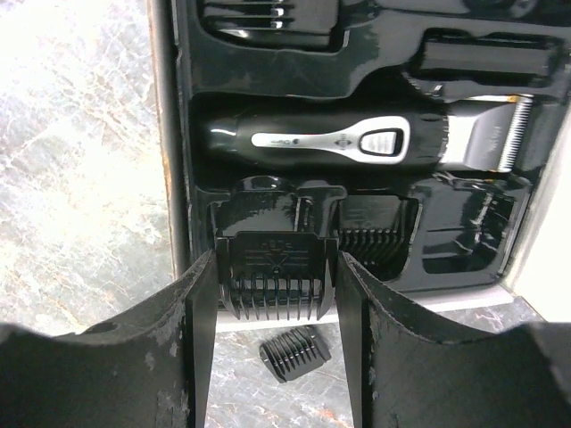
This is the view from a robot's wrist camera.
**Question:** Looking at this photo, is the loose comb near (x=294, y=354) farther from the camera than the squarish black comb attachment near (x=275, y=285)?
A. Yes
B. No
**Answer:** A

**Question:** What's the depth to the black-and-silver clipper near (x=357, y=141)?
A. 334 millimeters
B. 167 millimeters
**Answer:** B

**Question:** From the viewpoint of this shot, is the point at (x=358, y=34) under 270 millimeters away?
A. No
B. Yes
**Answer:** B

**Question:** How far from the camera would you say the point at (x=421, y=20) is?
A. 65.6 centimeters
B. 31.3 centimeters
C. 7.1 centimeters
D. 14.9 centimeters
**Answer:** D

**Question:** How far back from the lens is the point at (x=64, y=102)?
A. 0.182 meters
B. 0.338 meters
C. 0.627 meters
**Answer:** A

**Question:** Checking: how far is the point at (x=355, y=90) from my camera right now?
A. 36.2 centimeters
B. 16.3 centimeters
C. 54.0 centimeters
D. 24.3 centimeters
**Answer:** B

